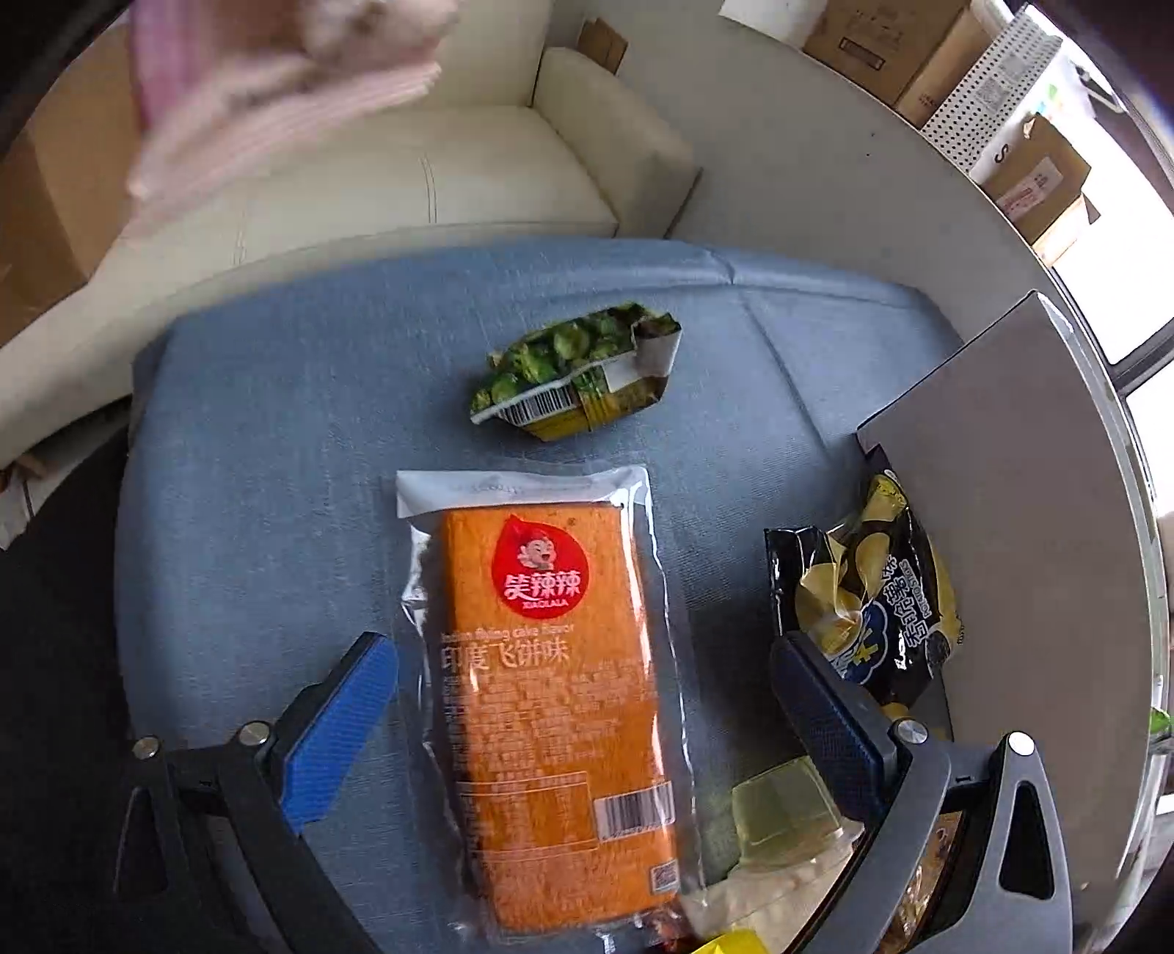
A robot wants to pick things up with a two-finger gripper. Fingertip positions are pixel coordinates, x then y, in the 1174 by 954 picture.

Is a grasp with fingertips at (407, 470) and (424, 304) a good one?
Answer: No

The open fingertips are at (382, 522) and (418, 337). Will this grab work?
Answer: No

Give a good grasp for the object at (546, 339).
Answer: [[581, 305], [591, 488]]

